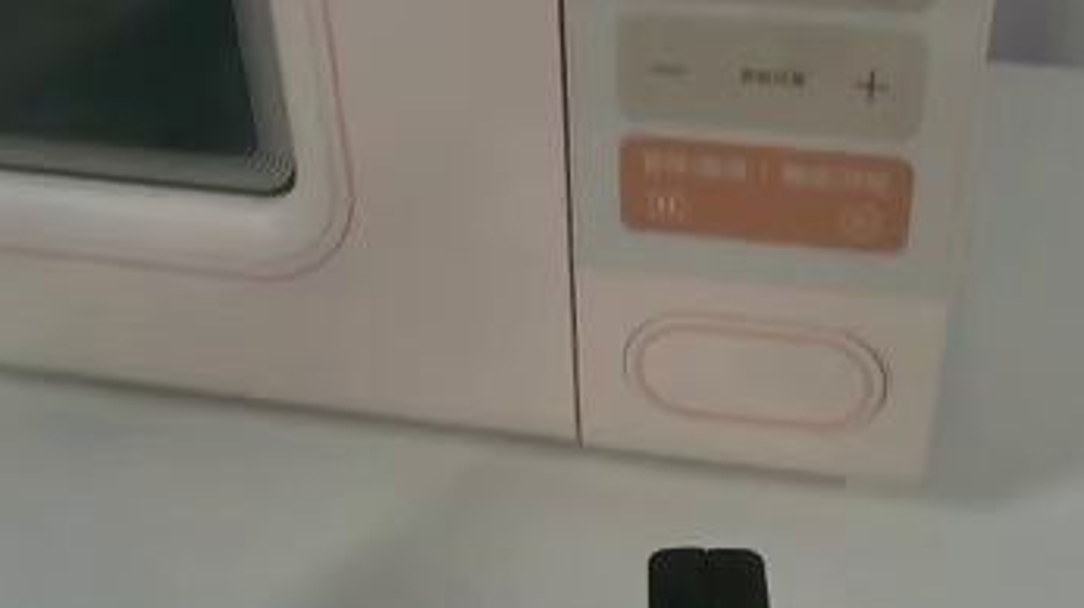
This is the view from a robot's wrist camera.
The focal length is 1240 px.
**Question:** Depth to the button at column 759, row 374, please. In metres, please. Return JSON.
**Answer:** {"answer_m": 0.274}

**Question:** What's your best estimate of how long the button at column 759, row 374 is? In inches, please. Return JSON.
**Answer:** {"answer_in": 2.3}

